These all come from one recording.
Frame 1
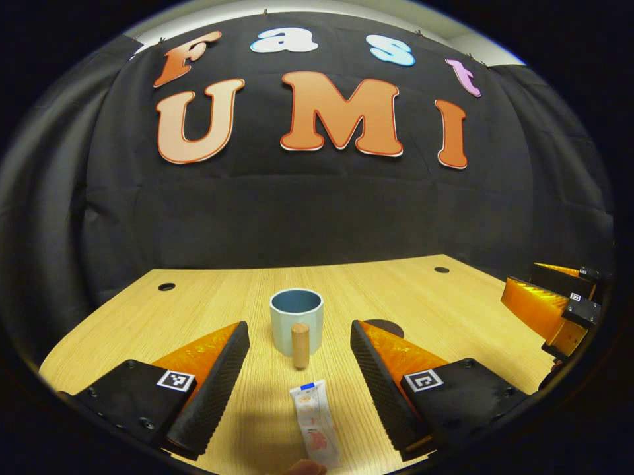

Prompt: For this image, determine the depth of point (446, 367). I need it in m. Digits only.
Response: 0.067

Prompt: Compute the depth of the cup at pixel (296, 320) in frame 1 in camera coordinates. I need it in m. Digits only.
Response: 0.258

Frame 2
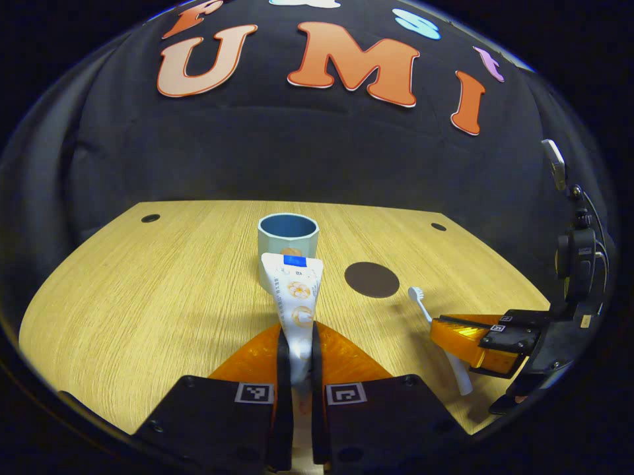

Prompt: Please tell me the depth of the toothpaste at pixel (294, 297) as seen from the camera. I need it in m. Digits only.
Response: 0.139

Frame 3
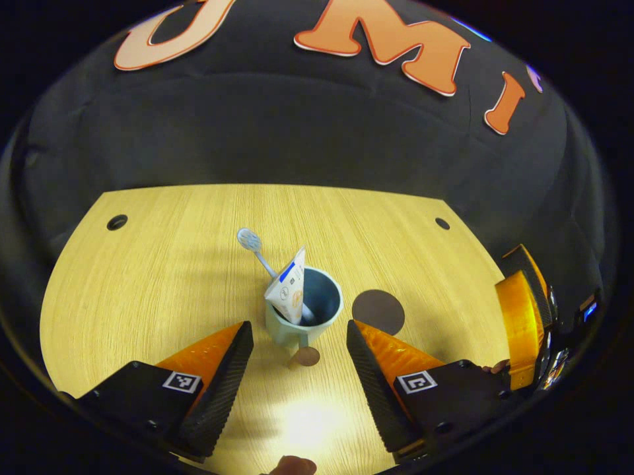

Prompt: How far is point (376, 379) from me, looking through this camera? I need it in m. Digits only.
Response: 0.074

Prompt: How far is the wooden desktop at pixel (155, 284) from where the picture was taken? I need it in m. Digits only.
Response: 0.288

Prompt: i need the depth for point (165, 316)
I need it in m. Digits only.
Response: 0.253

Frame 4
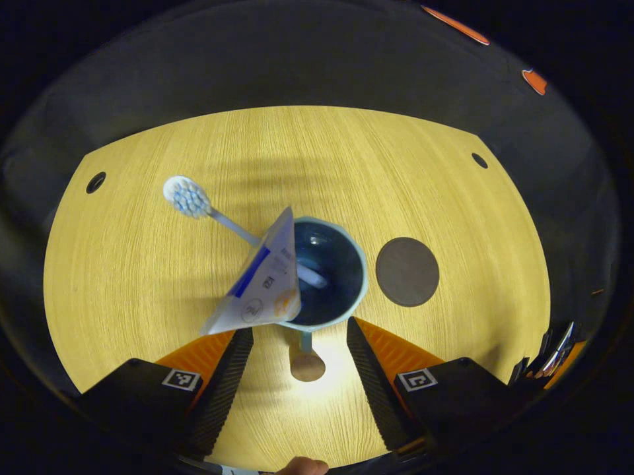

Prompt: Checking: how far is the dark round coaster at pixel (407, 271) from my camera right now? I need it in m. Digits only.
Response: 0.288

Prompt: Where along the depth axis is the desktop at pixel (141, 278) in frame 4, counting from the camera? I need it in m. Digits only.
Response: 0.229

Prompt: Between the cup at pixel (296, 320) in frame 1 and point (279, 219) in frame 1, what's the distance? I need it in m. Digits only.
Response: 0.431

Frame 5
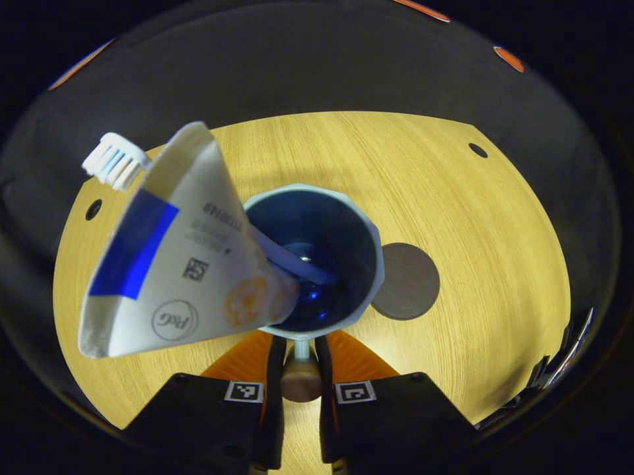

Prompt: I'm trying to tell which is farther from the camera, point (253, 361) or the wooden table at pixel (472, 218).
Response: wooden table at pixel (472, 218)

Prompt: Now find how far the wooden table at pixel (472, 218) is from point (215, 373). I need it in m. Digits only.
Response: 0.443

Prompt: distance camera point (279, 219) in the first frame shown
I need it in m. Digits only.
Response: 0.636

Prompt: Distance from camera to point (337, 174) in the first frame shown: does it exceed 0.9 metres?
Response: no

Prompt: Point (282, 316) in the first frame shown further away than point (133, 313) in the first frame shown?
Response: no

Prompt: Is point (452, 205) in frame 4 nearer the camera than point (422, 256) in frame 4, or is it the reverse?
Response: point (422, 256) in frame 4

